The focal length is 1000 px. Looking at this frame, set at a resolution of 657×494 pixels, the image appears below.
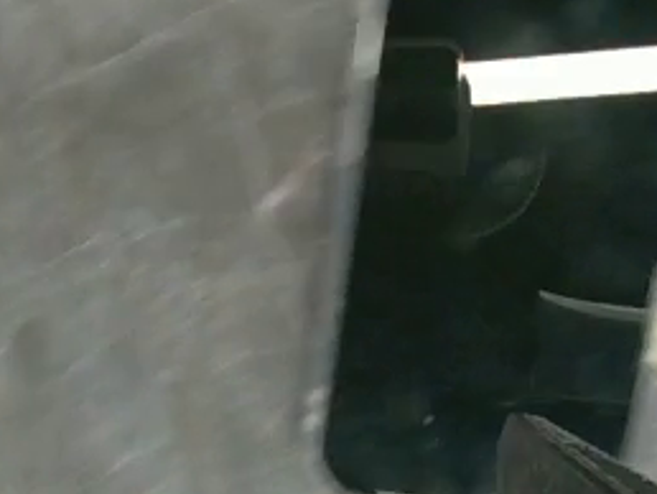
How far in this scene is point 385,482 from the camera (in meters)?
0.240

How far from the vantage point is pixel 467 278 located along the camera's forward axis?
9.15 inches

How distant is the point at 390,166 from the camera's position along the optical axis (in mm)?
231

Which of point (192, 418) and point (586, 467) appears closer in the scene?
point (586, 467)

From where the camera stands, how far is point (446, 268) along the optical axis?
9.16 inches

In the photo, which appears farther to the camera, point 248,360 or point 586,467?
point 248,360

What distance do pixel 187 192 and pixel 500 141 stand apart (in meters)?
0.072

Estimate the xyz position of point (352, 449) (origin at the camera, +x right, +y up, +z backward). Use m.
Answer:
(0.005, -0.049, -0.239)

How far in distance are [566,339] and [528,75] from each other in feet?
0.198

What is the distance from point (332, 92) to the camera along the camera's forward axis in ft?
0.755

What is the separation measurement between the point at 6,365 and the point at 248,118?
86mm

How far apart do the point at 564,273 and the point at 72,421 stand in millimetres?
123

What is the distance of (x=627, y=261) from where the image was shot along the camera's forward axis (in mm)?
231

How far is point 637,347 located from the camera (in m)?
0.233

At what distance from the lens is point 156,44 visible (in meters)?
0.231

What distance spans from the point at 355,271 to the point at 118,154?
62 millimetres

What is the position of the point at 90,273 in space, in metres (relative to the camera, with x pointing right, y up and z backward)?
(-0.058, -0.007, -0.238)

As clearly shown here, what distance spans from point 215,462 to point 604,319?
9.8 centimetres

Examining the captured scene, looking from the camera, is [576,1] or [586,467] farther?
[576,1]

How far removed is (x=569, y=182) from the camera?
22.9 centimetres

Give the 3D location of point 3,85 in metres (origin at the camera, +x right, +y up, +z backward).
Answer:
(-0.078, 0.039, -0.233)
